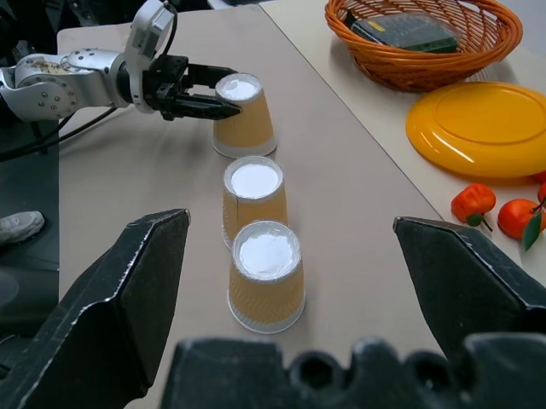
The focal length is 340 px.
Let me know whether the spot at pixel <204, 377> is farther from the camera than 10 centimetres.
No.
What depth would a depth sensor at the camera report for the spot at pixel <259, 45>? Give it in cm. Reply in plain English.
It's roughly 60.8 centimetres from the lens.
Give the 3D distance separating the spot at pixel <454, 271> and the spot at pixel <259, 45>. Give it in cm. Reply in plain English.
It's about 61.5 centimetres.
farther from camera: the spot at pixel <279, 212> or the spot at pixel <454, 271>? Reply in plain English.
Probably the spot at pixel <279, 212>.
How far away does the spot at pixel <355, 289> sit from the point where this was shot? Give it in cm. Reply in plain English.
31.6 centimetres.
